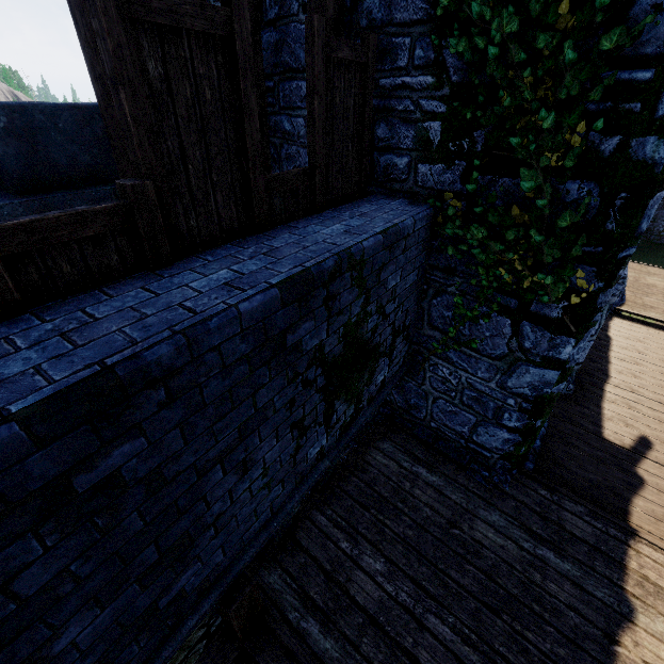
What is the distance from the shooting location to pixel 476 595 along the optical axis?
4.20m

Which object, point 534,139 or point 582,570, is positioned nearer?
point 534,139

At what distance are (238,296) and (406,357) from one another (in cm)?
387

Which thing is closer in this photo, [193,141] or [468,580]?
[193,141]

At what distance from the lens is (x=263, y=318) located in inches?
92.7

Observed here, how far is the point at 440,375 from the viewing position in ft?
18.1

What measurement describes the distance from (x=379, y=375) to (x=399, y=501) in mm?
2038

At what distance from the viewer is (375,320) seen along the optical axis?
399 centimetres

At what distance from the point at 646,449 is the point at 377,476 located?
5.04 metres

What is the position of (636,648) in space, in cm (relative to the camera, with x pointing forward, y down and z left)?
(380, 355, -342)

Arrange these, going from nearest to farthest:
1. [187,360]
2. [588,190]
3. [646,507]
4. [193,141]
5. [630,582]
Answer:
[187,360], [193,141], [588,190], [630,582], [646,507]

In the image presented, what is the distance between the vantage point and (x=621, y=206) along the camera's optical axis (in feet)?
10.8

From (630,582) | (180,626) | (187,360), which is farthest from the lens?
(630,582)

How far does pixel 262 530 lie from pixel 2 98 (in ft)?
378

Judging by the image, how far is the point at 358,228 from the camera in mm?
3499

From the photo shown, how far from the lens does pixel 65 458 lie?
5.13ft

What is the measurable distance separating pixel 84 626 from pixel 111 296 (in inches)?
76.0

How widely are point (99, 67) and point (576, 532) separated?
8.16m

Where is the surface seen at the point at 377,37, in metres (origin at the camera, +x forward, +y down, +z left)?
(4.05, -3.50, -0.55)

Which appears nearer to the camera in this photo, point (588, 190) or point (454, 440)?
point (588, 190)

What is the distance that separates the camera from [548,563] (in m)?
4.51

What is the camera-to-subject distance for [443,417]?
230 inches

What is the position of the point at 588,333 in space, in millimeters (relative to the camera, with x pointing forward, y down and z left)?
(4170, 15, -3161)
